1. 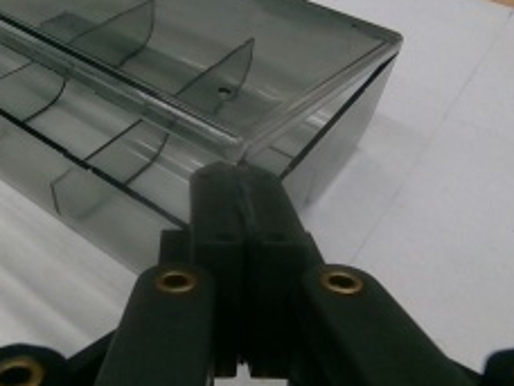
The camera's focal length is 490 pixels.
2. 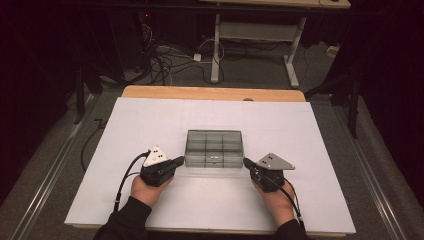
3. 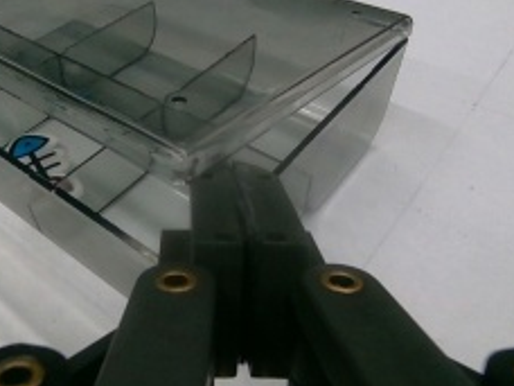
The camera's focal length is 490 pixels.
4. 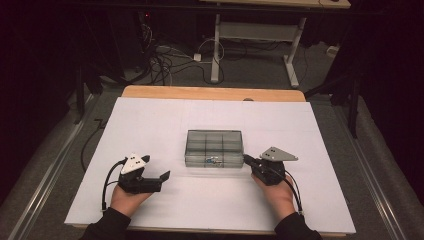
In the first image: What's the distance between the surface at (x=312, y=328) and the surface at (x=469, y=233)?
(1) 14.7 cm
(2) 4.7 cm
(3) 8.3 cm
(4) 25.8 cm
(1) 14.7 cm
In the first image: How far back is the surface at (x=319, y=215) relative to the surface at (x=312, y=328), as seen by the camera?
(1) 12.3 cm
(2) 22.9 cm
(1) 12.3 cm
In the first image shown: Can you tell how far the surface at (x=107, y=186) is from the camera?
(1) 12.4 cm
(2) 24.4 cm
(1) 12.4 cm
